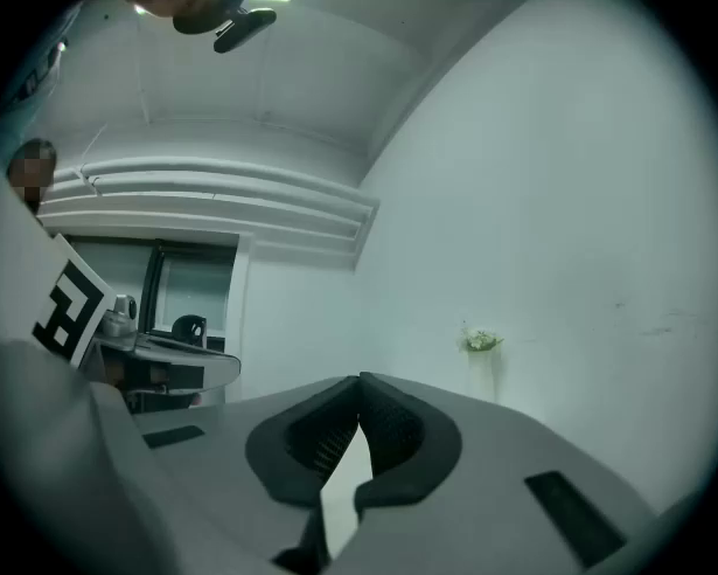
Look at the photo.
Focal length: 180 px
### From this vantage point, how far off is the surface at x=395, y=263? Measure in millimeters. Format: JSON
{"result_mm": 1075}

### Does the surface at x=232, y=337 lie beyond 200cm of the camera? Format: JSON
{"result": false}

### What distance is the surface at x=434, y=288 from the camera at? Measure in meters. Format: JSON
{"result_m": 0.775}

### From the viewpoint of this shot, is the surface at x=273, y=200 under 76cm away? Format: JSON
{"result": false}

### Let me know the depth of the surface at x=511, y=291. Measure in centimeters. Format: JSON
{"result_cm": 45.9}

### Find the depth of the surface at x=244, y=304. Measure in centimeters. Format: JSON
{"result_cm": 123.9}

